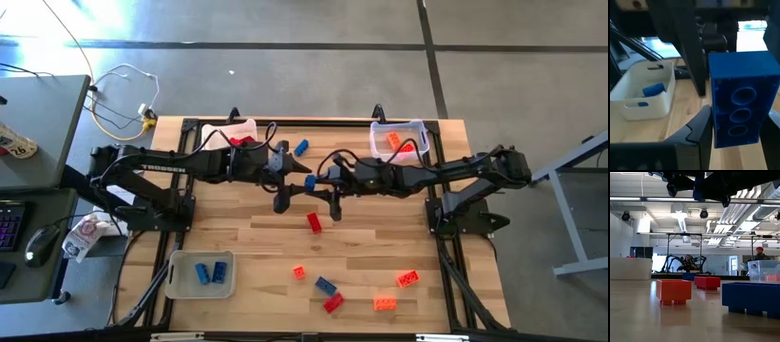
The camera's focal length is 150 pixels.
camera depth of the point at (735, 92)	7.2 centimetres.
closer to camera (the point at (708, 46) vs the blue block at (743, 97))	The blue block at (743, 97).
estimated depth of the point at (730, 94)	6.9 centimetres.
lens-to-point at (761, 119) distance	8.2 centimetres.
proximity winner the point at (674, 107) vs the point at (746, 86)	The point at (746, 86).
